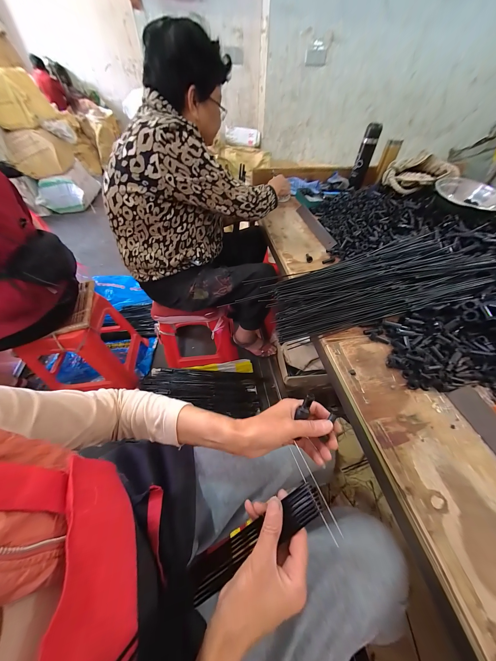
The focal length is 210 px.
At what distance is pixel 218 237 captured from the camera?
0.811 meters

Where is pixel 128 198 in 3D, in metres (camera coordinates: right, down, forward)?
(-0.345, -0.382, 0.615)

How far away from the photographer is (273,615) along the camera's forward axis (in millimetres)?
203

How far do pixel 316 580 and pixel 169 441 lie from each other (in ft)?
0.929

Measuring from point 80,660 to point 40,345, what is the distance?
954 mm

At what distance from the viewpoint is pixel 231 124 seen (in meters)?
1.879

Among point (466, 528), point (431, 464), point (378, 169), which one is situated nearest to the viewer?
point (466, 528)

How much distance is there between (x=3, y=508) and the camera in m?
0.151

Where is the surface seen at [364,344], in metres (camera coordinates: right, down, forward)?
(0.252, 0.030, 0.460)

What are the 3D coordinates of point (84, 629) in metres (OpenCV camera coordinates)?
(-0.113, 0.208, 0.148)

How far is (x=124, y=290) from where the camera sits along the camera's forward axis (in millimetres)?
1577

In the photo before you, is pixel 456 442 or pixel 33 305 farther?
pixel 33 305

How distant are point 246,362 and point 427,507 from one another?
929 mm

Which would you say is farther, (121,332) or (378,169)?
(121,332)

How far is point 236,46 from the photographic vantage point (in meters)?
1.749

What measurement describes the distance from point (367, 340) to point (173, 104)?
0.800 meters

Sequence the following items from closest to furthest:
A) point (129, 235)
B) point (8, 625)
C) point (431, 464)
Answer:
point (8, 625)
point (431, 464)
point (129, 235)

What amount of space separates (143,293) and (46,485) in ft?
5.256

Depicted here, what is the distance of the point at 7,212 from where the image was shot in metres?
0.636

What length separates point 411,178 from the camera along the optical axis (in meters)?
0.820

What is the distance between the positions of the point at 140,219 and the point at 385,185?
100.7cm

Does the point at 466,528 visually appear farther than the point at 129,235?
No

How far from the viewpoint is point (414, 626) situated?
633mm
